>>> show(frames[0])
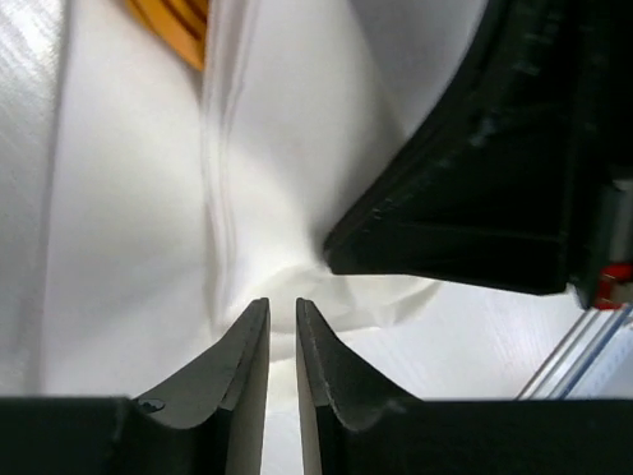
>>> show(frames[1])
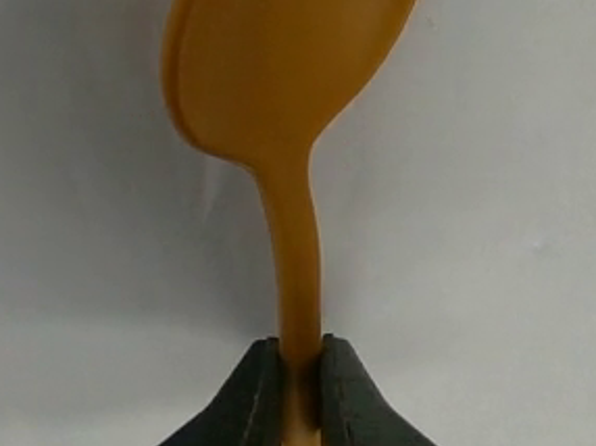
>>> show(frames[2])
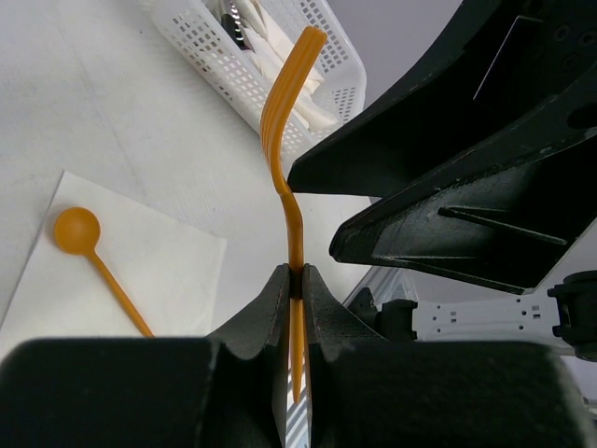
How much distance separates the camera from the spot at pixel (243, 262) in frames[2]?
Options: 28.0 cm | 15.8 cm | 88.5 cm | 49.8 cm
49.8 cm
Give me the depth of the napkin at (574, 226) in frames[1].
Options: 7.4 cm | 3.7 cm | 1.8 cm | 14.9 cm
14.9 cm
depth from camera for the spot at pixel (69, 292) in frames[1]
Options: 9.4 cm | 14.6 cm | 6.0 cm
14.6 cm
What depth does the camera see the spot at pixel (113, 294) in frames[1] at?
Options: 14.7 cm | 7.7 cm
14.7 cm
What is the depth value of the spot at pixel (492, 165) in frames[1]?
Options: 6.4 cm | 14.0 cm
14.0 cm
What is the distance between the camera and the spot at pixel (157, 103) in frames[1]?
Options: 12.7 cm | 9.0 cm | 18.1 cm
12.7 cm
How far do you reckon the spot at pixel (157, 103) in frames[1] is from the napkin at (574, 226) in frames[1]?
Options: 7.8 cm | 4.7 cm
7.8 cm
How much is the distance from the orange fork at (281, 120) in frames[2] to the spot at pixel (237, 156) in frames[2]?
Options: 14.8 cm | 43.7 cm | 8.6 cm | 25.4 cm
43.7 cm
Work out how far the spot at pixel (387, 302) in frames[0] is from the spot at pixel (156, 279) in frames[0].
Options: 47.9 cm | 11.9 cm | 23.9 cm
11.9 cm
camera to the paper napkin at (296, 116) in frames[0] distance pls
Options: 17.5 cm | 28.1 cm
17.5 cm
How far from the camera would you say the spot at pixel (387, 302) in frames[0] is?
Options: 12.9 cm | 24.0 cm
24.0 cm
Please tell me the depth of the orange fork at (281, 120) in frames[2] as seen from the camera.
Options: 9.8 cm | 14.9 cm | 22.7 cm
9.8 cm
